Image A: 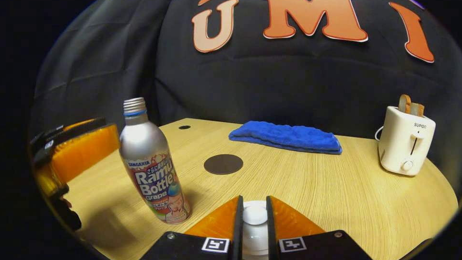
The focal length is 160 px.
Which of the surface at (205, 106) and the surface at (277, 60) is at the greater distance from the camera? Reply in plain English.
Out of the surface at (205, 106) and the surface at (277, 60), the one further from the camera is the surface at (205, 106).
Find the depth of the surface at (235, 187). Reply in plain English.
The camera is separated from the surface at (235, 187) by 26.1 cm.
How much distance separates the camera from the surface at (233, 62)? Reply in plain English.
The camera is separated from the surface at (233, 62) by 54.1 cm.
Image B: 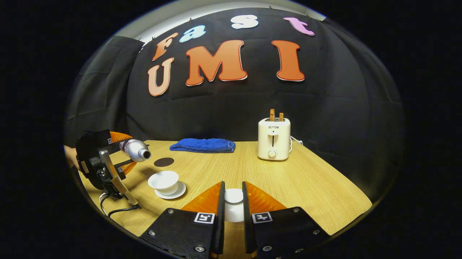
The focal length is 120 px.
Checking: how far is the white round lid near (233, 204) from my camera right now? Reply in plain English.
The camera depth at the white round lid near (233, 204) is 10.8 cm.
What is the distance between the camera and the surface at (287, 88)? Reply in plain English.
The estimated depth of the surface at (287, 88) from the camera is 45.1 cm.
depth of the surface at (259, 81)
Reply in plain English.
Seen from the camera, the surface at (259, 81) lies at a depth of 46.6 cm.
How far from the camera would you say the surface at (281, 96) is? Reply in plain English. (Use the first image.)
Judging by eye, the surface at (281, 96) is 50.5 cm from the camera.
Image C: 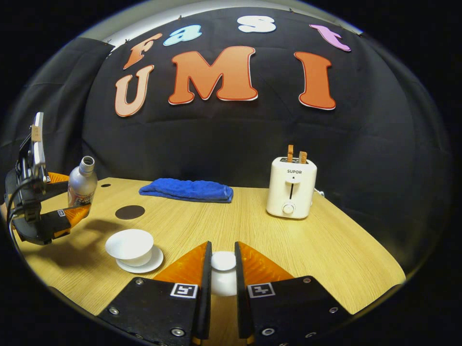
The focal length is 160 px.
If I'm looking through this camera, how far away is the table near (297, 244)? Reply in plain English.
The photo places the table near (297, 244) at a depth of 26.0 cm.
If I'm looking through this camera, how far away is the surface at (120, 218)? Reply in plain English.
The surface at (120, 218) lies at roughly 31.7 cm from the camera.
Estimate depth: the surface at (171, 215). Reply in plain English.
The surface at (171, 215) sits 37.1 cm from the camera.
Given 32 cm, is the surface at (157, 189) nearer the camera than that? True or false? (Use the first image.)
true
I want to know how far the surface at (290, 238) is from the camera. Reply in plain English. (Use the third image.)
Measured from the camera, the surface at (290, 238) is 28.1 cm away.
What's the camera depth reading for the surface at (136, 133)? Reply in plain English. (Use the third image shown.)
From the lens, the surface at (136, 133) is about 57.4 cm away.
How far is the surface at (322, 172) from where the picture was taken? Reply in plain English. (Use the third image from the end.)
The z-distance from the camera to the surface at (322, 172) is 27.0 cm.
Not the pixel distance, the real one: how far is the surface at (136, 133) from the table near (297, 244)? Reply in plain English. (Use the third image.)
The segment joining the surface at (136, 133) and the table near (297, 244) has a length of 71.2 cm.
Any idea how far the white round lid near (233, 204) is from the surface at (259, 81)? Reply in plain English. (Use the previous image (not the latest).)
The Euclidean distance from the white round lid near (233, 204) to the surface at (259, 81) measures 54.3 cm.
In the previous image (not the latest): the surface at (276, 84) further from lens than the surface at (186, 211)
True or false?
true
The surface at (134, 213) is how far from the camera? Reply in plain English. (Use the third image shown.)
The distance between the lens and the surface at (134, 213) is 35.5 cm.
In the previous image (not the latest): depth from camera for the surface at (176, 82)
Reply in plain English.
The distance between the camera and the surface at (176, 82) comes out to 53.0 cm.
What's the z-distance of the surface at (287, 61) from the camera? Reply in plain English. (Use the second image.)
The camera depth at the surface at (287, 61) is 39.3 cm.
